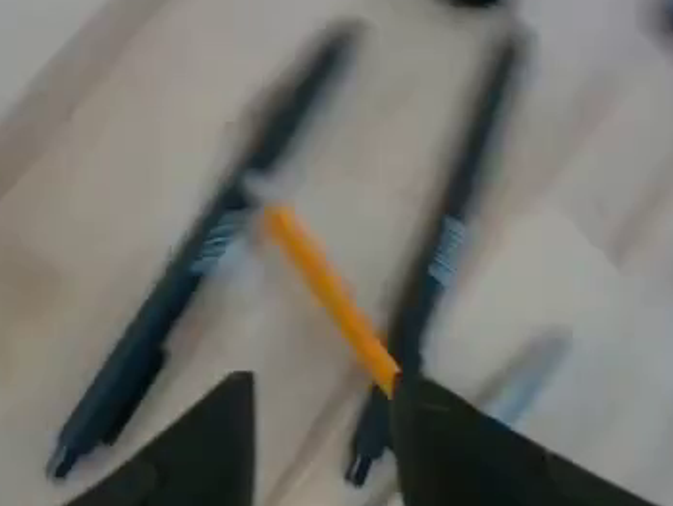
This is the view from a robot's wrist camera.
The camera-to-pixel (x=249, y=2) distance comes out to 17.0 centimeters.
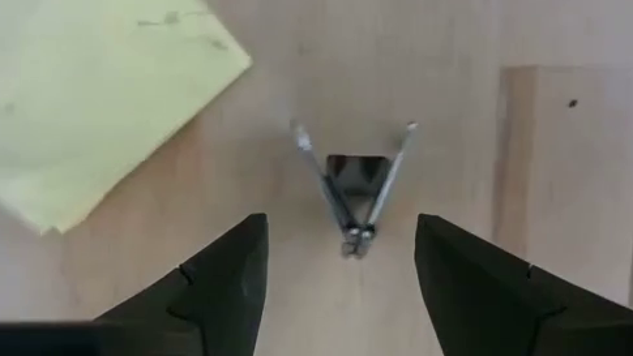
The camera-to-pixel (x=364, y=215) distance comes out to 11.3 centimeters.
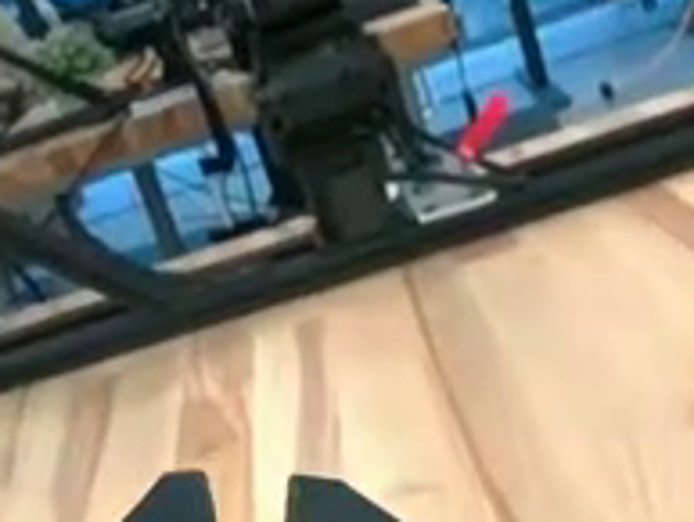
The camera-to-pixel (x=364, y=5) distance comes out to 72.2 centimeters.
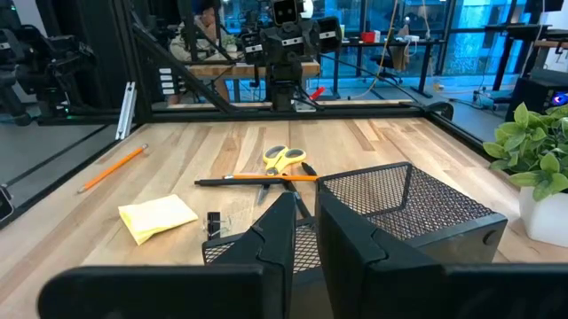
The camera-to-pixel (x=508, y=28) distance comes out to 367.2 centimeters.
